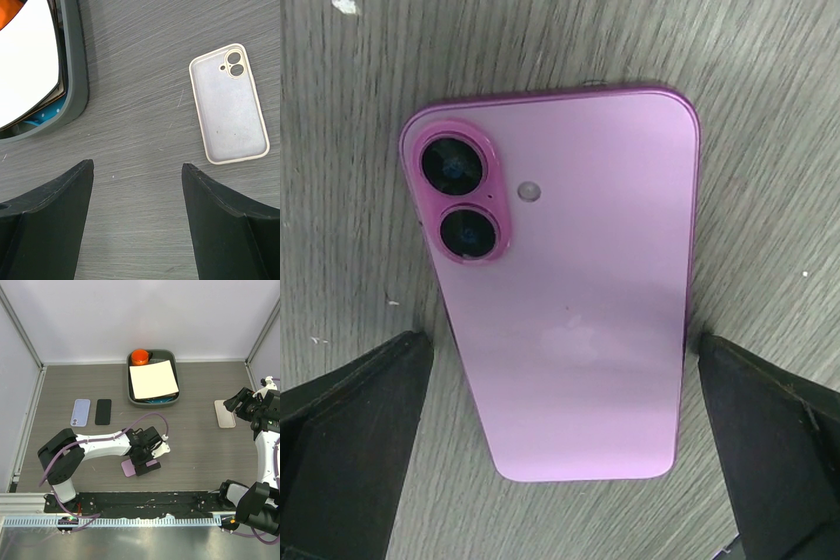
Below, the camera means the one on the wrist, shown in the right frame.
The real-world width of the pink phone at (x=561, y=282) is close to 3 inches.
